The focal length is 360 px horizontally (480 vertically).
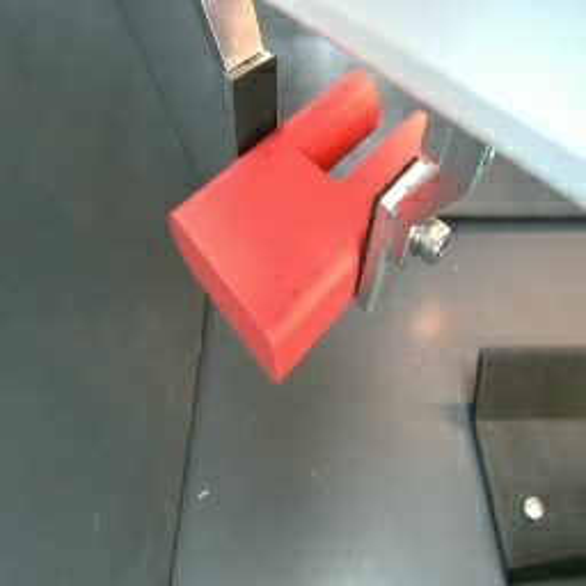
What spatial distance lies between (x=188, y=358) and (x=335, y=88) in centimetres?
17.4

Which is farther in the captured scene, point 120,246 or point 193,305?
point 193,305

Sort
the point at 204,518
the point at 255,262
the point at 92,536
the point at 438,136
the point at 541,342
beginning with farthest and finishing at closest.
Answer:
the point at 541,342, the point at 204,518, the point at 92,536, the point at 255,262, the point at 438,136

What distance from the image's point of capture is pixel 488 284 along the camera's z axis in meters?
0.316

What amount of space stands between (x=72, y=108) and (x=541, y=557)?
1.238 ft

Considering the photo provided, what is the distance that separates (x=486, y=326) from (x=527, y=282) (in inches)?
2.29

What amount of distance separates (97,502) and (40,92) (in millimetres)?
196

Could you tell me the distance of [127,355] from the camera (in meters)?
0.230

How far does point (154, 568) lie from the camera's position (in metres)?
0.209

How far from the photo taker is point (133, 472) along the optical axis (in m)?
0.214

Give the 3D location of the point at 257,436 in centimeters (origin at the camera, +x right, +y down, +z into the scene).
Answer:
(-2.1, 7.6, 25.9)

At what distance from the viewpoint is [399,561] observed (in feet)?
0.739

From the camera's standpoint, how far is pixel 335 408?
26.8 cm

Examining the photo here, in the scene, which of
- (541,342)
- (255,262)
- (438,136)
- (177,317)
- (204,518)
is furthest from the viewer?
(541,342)

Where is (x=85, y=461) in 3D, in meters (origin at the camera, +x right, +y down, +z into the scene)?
(-0.110, 0.069, 0.195)

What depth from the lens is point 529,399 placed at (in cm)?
25.3

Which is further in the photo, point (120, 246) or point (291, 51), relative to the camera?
point (291, 51)

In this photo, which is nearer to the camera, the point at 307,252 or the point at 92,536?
the point at 307,252

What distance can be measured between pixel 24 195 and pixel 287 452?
0.205m

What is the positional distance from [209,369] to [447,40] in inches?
9.77

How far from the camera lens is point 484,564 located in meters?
0.225

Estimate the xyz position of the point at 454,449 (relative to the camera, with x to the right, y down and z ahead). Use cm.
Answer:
(12.0, 8.3, 25.5)

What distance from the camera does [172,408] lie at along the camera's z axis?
0.808ft
